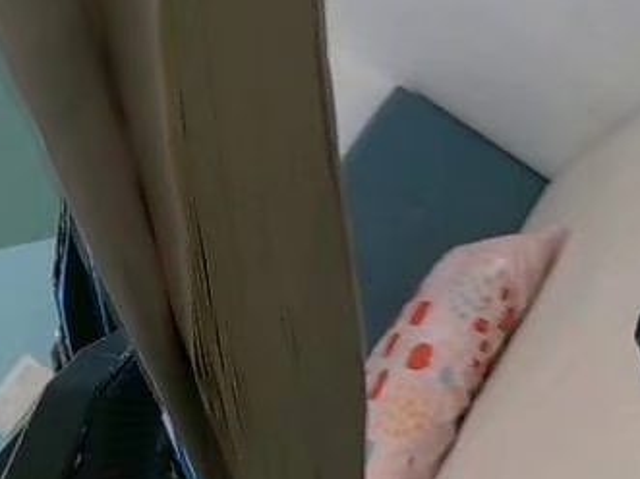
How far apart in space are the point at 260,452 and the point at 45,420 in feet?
0.08

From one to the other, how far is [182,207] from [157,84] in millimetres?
12

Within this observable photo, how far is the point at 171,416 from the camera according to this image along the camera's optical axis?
0.09m

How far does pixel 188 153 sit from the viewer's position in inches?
2.92

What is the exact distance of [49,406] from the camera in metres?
0.08

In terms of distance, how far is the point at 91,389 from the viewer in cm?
8.5

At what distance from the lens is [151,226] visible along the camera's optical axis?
8.1 centimetres

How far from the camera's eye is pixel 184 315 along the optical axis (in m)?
0.08

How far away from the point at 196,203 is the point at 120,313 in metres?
0.02

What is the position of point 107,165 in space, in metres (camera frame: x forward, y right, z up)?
(0.077, -0.021, 0.007)

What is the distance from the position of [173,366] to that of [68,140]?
0.03 metres

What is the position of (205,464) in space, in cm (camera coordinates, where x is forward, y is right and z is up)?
(9.3, -1.3, -2.7)

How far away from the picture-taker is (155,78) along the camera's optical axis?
0.236 feet

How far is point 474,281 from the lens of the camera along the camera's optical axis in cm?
97.7

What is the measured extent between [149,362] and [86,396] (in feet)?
0.03

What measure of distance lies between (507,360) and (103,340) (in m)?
0.88

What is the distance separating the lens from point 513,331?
0.95 meters

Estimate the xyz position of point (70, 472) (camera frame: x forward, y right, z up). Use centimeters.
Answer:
(7.6, -2.4, -2.2)
